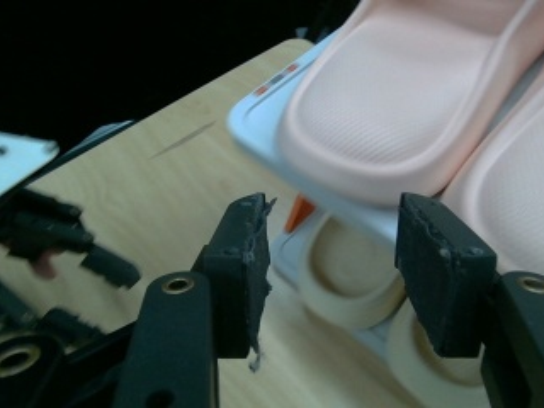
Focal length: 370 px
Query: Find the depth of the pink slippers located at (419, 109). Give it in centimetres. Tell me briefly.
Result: Looking through the camera, the pink slippers located at (419, 109) is about 19.6 cm away.
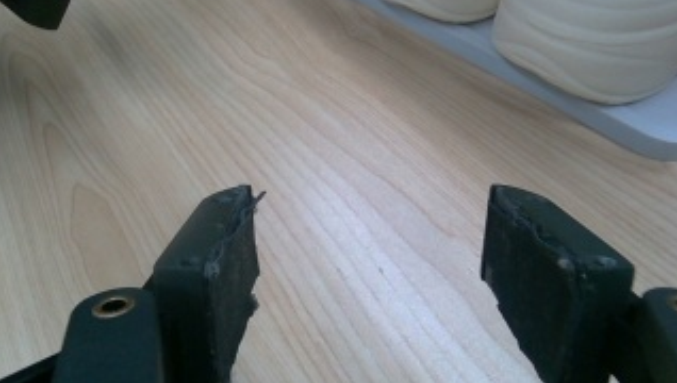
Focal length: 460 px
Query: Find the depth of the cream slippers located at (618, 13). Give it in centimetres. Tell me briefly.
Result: Looking through the camera, the cream slippers located at (618, 13) is about 17.9 cm away.
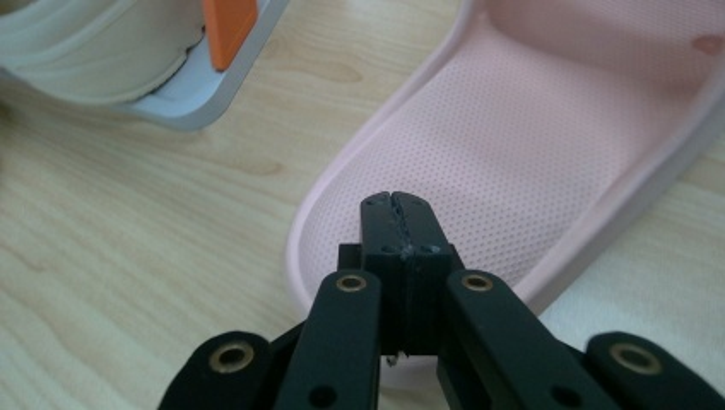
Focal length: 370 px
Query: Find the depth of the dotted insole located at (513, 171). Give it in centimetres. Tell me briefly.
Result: Looking through the camera, the dotted insole located at (513, 171) is about 13.6 cm away.
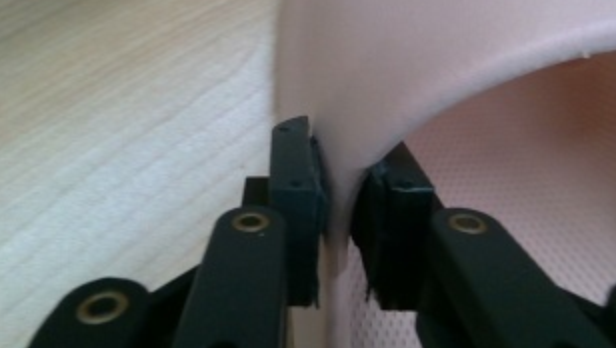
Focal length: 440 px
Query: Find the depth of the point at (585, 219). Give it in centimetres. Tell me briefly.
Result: Looking through the camera, the point at (585, 219) is about 15.2 cm away.
